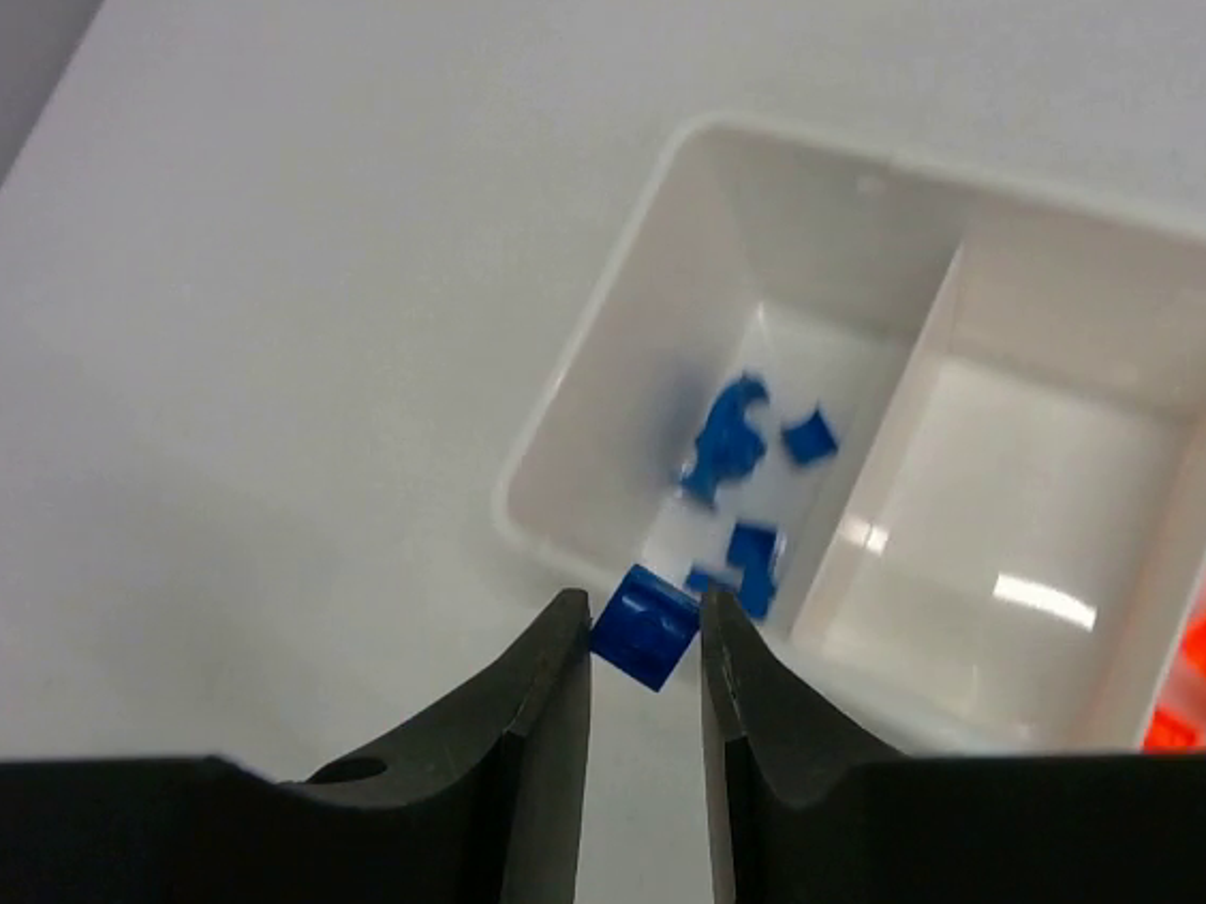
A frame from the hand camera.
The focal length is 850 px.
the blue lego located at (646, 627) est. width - 1.5 cm
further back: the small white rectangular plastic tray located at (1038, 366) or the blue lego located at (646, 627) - the small white rectangular plastic tray
